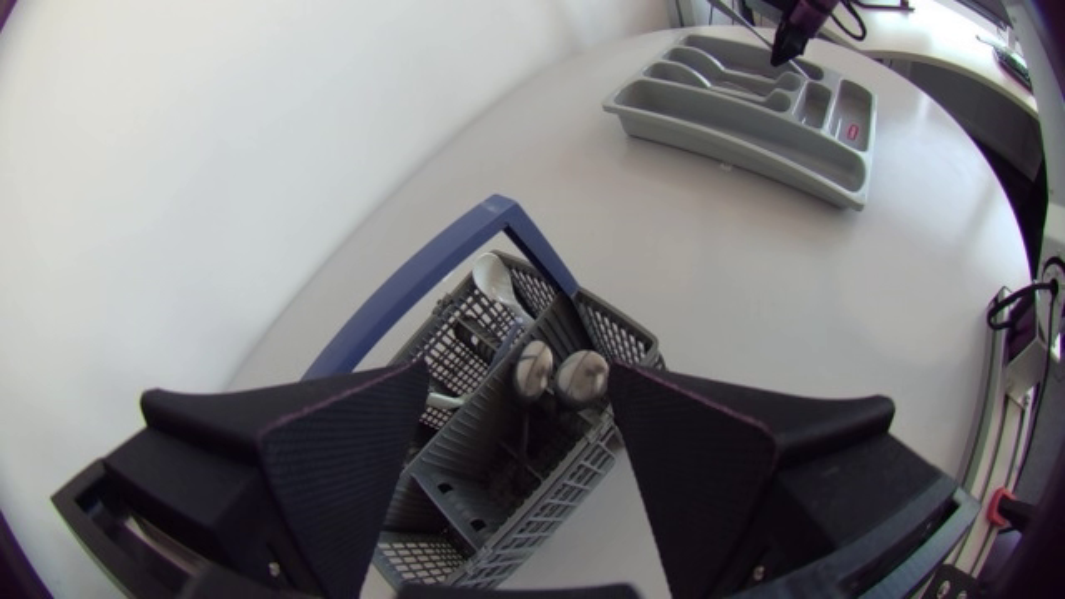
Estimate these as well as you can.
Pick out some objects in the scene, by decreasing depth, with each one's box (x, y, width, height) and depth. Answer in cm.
- gray plastic cutlery tray: [602, 35, 273, 175]; 32.0 cm
- silver spoon: [513, 339, 41, 125]; 21.9 cm
- gray dishwasher cutlery basket: [305, 196, 359, 391]; 20.6 cm
- silver spoon: [556, 349, 53, 62]; 19.6 cm

